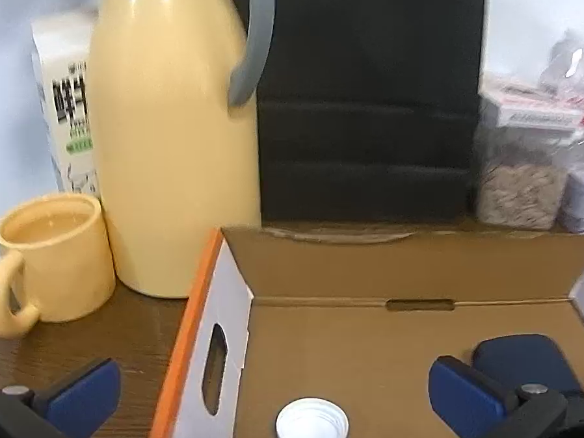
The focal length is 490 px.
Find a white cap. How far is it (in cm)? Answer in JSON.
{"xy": [312, 427], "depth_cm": 26.5}
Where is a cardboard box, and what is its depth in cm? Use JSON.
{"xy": [348, 322], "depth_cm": 37.3}
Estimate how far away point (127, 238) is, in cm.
38.4
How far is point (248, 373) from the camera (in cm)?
32.7
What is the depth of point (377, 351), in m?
0.345
